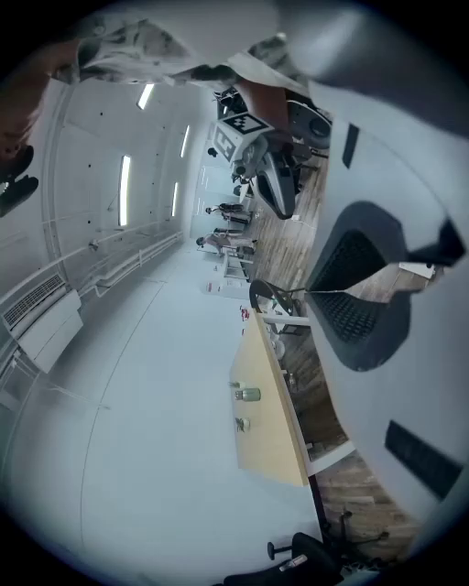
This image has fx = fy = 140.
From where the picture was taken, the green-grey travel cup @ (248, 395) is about 0.68 m away.
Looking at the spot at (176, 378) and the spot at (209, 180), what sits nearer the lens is the spot at (176, 378).
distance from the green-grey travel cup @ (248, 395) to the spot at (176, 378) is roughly 1.15 m
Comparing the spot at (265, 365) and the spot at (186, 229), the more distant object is the spot at (186, 229).
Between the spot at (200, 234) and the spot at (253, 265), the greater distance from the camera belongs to the spot at (200, 234).
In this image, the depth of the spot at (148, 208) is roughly 4.31 m.
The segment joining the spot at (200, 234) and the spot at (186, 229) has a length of 0.69 m.
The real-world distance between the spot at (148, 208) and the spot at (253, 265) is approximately 4.57 m.
